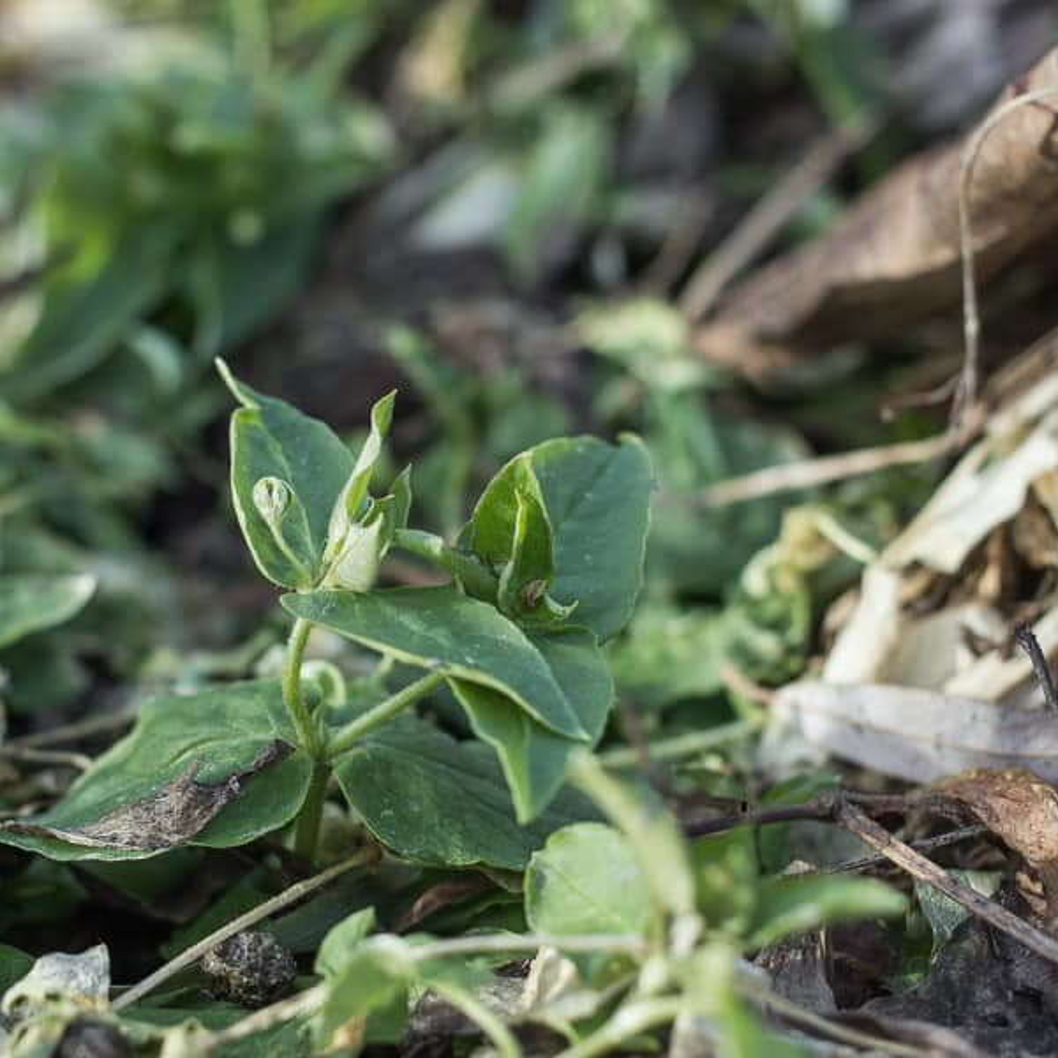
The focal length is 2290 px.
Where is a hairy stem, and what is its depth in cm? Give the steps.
Pixel: (244, 923)
Opposite edges: (113, 1004), (374, 845)
Apparent size = √((374 - 113)² + (1004 - 845)²) = 306 px
Physical size ≈ 2.2 cm
Distance = focal length × physical size / apparent size = 2290 × 2.2 / 306 = 16.5 cm
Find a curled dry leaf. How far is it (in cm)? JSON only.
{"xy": [998, 732], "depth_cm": 18.3}
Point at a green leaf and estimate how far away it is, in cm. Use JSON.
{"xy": [168, 762], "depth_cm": 16.8}
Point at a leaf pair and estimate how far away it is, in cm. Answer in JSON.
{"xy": [272, 787], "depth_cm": 16.5}
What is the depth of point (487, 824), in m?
0.167
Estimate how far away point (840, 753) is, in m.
0.191
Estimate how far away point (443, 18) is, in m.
0.297
